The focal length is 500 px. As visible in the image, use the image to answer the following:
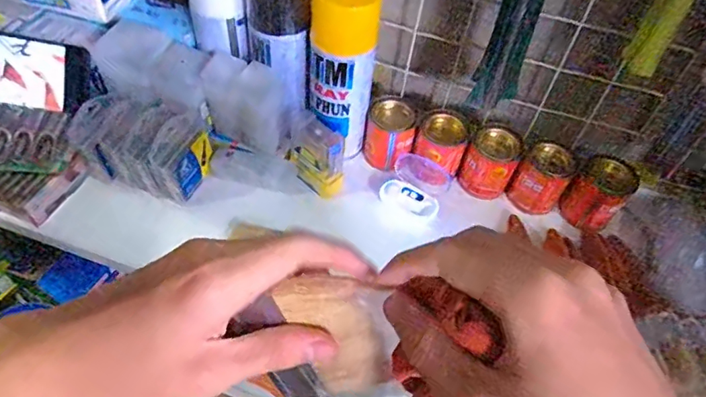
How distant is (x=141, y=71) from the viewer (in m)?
0.529

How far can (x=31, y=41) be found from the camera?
519 millimetres

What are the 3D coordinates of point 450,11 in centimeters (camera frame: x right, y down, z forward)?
(10.2, -19.5, 52.8)

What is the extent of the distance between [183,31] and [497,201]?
39.8 centimetres

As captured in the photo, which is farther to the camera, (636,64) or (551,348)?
(636,64)

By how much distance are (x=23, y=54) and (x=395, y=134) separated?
0.399 m

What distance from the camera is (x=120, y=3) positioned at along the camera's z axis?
0.549 meters

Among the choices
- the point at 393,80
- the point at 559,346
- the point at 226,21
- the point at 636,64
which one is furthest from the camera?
the point at 393,80

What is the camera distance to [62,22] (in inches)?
22.33

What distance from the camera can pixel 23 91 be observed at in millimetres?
536

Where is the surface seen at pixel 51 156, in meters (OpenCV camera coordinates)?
(-0.307, -0.042, 0.511)

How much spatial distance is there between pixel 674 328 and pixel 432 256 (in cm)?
33.7

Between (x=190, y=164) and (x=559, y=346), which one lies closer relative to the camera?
(x=559, y=346)

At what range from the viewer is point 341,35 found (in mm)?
463

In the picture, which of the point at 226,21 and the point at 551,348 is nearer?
the point at 551,348

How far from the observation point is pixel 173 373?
0.225m

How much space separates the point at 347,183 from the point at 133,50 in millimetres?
275

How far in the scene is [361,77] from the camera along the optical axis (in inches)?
19.87

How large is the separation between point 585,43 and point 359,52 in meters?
0.238

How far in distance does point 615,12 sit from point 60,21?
0.583m

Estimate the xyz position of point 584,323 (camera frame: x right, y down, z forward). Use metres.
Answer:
(0.079, 0.043, 0.174)

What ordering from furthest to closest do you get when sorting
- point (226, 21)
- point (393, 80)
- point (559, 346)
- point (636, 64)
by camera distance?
point (393, 80) > point (226, 21) > point (636, 64) > point (559, 346)

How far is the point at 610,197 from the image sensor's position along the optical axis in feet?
1.754
